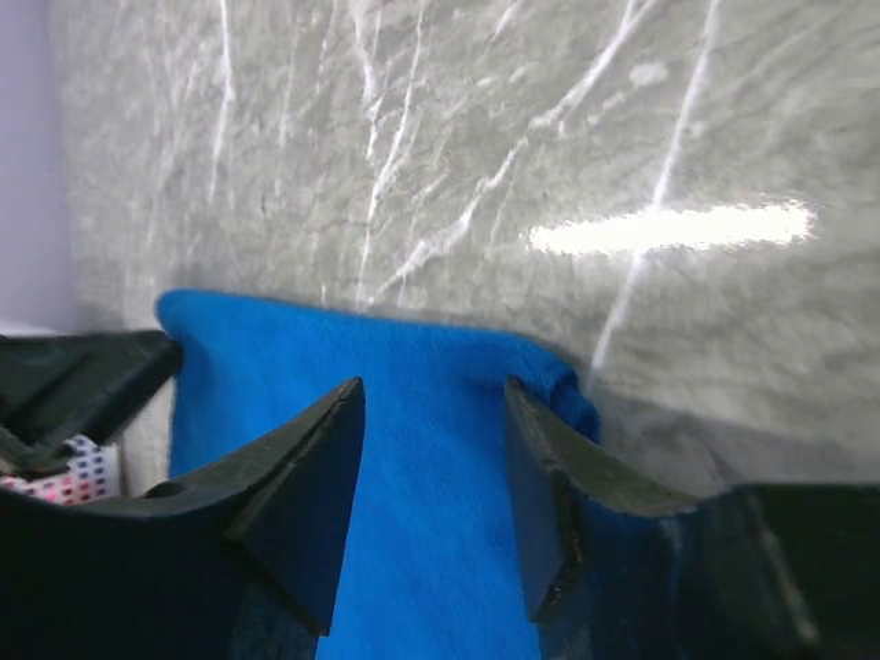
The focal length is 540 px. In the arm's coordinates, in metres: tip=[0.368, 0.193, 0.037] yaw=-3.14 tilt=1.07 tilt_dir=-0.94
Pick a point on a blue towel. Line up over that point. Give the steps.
Blue towel: pixel (429, 583)
Where the gripper would land: (480, 385)
Offset right in the image ≈ -0.023 m
Offset up in the image ≈ -0.073 m
Image right, in the arm's axes = (cos(yaw), sin(yaw)) = (cos(-3.14), sin(-3.14)) = (-1.000, -0.002)
Image up, in the arm's axes = (-sin(yaw), cos(yaw)) = (0.002, -1.000)
Move = offset right * image right + offset up * image up = -0.023 * (-1.000, -0.002) + (-0.073) * (0.002, -1.000) = (0.023, 0.073) m
Target = tip + move = (0.368, 0.193) + (0.023, 0.073) = (0.391, 0.266) m
Length of the move = sqrt(0.023^2 + 0.073^2) = 0.077 m
Lined up already (within 0.02 m)? 0.077 >= 0.02, so no
